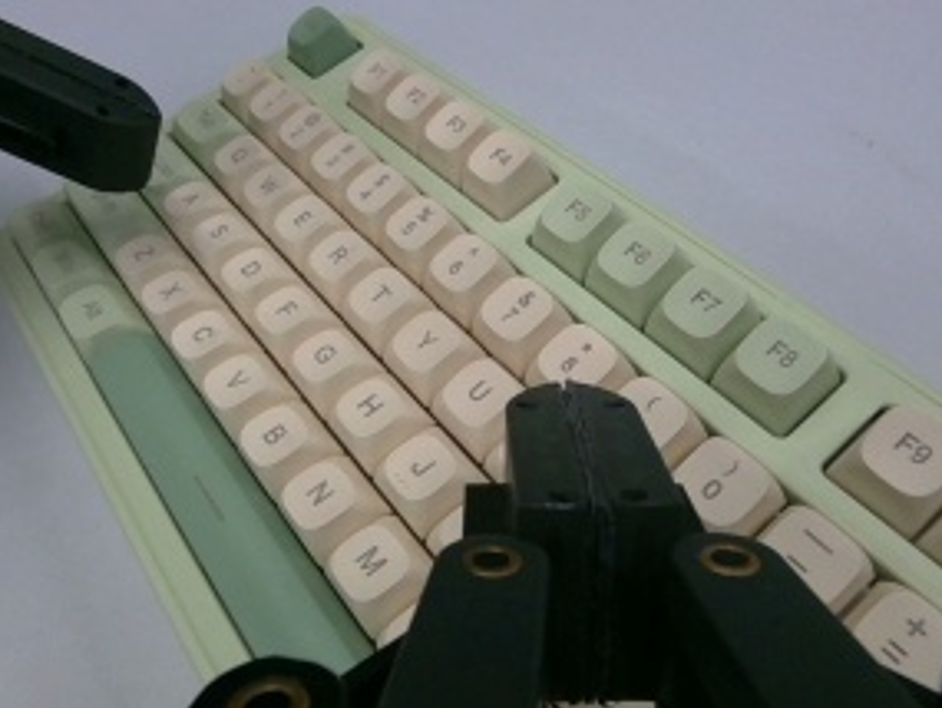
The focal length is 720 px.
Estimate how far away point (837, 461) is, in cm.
13.4
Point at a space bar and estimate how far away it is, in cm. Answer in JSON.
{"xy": [285, 610], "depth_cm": 13.1}
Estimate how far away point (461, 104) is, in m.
0.196
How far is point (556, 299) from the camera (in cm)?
16.0
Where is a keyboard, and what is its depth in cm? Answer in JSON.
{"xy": [371, 263], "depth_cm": 17.9}
